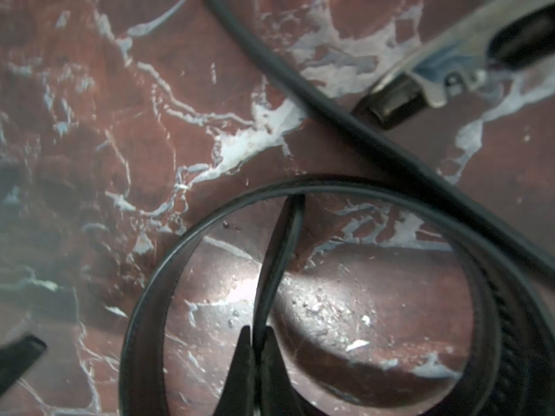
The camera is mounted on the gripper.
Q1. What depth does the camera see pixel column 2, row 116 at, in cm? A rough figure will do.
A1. around 12 cm

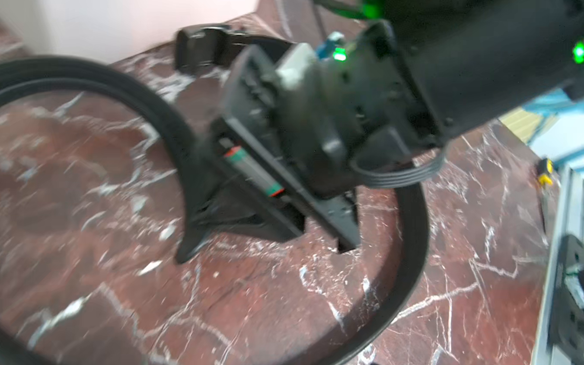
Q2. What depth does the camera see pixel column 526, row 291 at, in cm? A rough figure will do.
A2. around 36 cm

